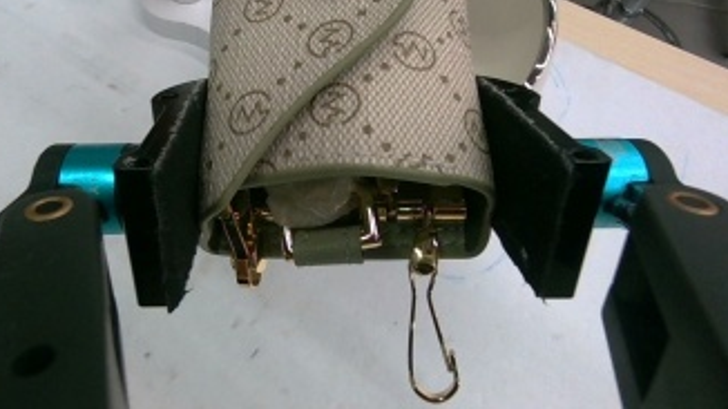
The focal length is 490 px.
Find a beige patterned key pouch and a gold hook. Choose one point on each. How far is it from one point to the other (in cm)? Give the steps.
Beige patterned key pouch: at (345, 150), depth ≈ 7.7 cm
Gold hook: at (425, 258), depth ≈ 9.0 cm
Gap across the image ≈ 2.6 cm
Depth gap = 9.0 − 7.7 = 1.3 cm
Total distance = √(gap across the image² + depth gap²) = √(2.6² + 1.3²) = 2.9 cm
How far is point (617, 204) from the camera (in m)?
0.08
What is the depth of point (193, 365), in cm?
19.9
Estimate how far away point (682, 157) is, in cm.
28.1
